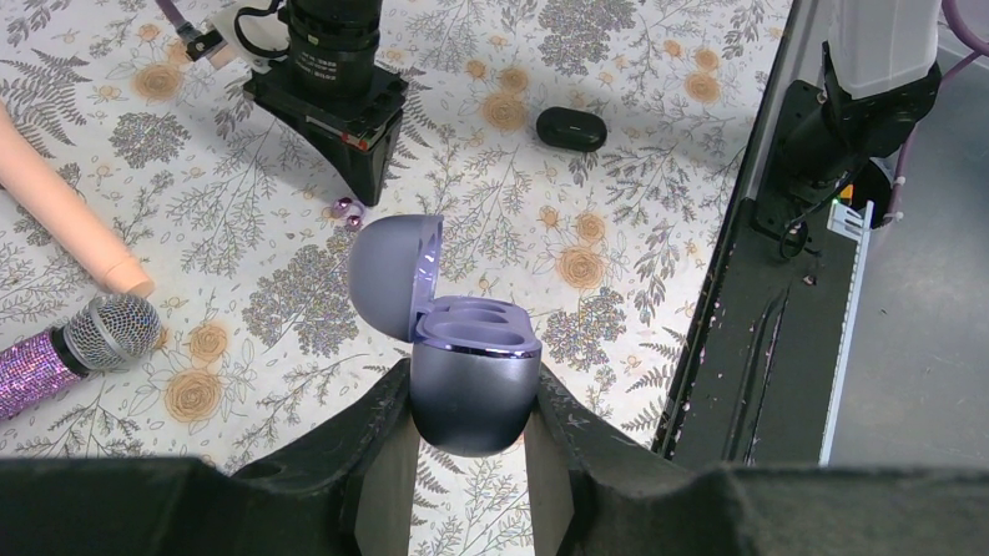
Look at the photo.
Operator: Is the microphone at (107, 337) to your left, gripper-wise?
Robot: Yep.
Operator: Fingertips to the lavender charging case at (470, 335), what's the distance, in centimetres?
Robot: About 3.9 centimetres.
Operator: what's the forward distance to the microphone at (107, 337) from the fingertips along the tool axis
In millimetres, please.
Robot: About 129 millimetres along the axis.
